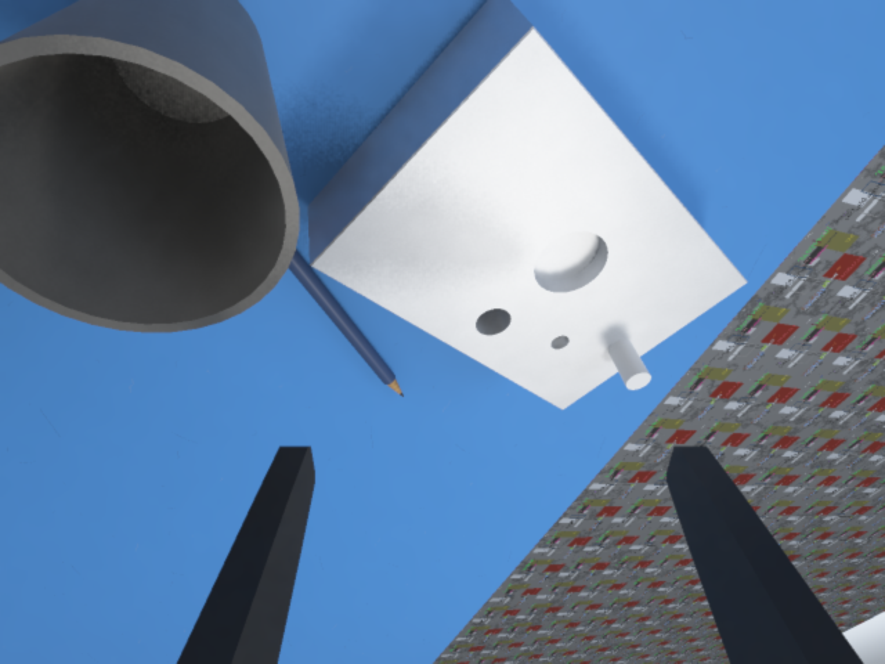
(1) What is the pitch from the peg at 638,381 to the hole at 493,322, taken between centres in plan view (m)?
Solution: 0.069
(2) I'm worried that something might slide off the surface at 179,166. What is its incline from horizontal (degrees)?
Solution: 83
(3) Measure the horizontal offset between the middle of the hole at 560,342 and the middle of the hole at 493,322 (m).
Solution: 0.037
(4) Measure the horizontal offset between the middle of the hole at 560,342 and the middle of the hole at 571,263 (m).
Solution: 0.046
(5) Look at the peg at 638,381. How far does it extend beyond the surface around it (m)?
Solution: 0.021
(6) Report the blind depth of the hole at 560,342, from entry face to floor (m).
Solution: 0.006
